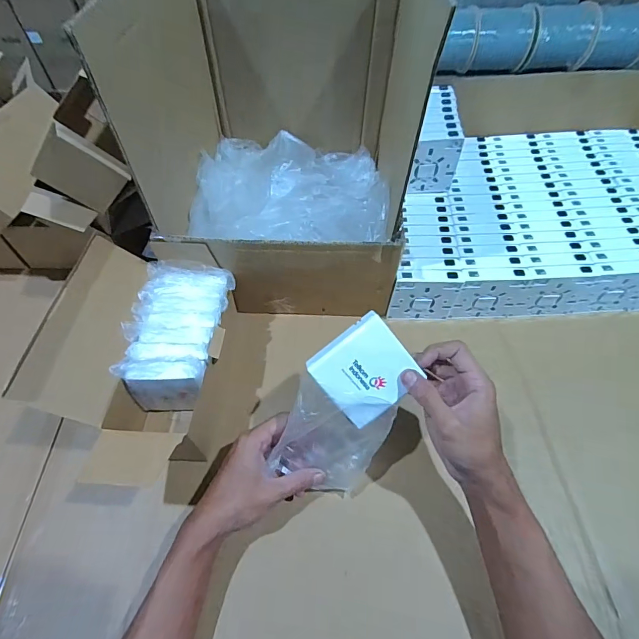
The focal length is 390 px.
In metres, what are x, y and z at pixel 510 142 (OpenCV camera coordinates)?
(0.324, -0.303, 0.677)

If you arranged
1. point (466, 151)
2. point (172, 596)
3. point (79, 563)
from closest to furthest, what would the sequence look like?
point (172, 596) < point (79, 563) < point (466, 151)

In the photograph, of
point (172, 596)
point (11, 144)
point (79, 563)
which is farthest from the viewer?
point (11, 144)

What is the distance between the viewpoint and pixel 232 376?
508 millimetres

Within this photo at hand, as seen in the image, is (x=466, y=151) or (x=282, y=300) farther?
(x=466, y=151)

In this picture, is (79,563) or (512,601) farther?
(79,563)

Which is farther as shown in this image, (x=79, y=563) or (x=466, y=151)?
(x=466, y=151)

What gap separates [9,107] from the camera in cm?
49.9

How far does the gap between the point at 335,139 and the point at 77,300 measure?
0.482 metres

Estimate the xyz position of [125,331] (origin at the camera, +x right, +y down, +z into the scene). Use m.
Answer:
(-0.221, 0.013, 0.428)

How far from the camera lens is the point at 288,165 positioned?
562 mm

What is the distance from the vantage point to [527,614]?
334 millimetres

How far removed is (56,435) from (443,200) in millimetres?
621

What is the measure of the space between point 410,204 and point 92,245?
0.441m

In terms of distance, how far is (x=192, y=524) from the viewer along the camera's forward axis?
359 millimetres

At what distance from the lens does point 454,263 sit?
526mm

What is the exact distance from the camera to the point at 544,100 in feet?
2.129

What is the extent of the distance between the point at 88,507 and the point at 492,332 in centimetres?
55.2

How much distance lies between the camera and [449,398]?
0.405 meters

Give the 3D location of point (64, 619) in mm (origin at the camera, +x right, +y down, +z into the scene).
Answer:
(-246, 288, 370)

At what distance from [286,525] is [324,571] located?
2.23 inches

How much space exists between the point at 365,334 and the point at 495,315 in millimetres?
290

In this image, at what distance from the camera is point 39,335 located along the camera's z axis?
366 mm
